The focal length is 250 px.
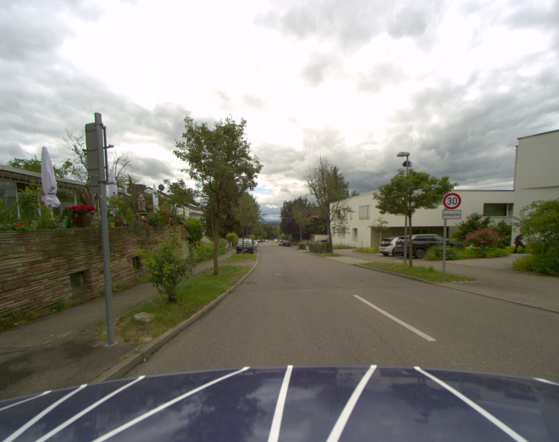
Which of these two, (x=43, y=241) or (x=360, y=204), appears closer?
(x=43, y=241)

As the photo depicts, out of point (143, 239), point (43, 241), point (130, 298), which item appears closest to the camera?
point (43, 241)

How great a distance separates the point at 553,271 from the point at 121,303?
14257mm

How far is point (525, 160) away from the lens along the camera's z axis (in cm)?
1914

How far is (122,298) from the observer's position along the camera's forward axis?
7.51 meters

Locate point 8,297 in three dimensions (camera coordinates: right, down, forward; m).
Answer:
(-5.04, 1.44, 4.75)

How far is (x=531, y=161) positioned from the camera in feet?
61.9

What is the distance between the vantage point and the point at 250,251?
27239mm

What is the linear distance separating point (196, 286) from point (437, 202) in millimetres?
9363

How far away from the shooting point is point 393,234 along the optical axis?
3386cm

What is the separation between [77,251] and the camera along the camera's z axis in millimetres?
6657

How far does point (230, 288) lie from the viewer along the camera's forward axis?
800 centimetres

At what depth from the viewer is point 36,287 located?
5357 mm

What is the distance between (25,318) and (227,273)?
6818 millimetres

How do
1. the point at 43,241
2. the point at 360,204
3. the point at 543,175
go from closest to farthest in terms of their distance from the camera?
the point at 43,241
the point at 543,175
the point at 360,204

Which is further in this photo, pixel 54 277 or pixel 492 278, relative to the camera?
pixel 492 278

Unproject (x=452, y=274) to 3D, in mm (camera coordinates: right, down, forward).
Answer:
(7430, 2306, 10070)

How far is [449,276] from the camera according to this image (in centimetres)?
875

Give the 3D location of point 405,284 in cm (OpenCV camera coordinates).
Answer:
(461, 230, 863)

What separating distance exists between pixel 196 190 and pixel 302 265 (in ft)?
25.9

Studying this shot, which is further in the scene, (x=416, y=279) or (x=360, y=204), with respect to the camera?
(x=360, y=204)

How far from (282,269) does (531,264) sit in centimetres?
1072

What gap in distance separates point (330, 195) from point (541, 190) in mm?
16100
